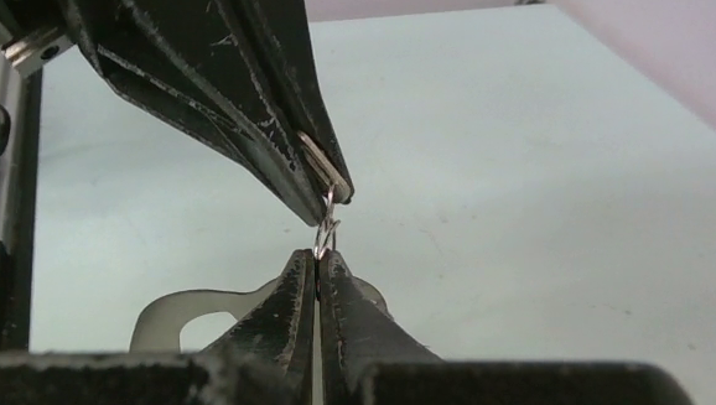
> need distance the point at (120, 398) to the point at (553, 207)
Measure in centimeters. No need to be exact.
51 centimeters
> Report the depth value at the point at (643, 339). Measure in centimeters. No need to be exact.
41 centimeters
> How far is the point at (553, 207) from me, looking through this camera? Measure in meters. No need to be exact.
0.50 meters
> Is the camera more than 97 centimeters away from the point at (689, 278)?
no
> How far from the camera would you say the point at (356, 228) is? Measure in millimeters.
451 millimeters
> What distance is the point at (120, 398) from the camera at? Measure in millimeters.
32 millimeters
